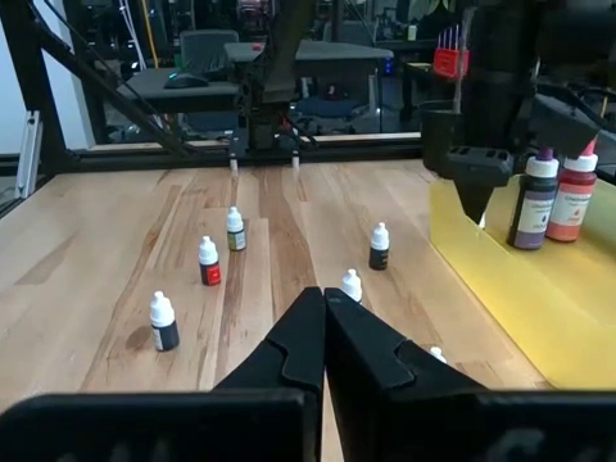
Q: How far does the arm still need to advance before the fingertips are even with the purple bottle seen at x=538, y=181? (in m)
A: 0.316 metres
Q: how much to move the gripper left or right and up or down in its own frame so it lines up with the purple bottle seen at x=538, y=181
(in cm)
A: 24.8 centimetres right / 4.3 centimetres down
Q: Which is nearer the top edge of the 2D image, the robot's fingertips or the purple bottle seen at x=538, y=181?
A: the purple bottle seen at x=538, y=181
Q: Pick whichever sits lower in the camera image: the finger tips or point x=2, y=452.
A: point x=2, y=452
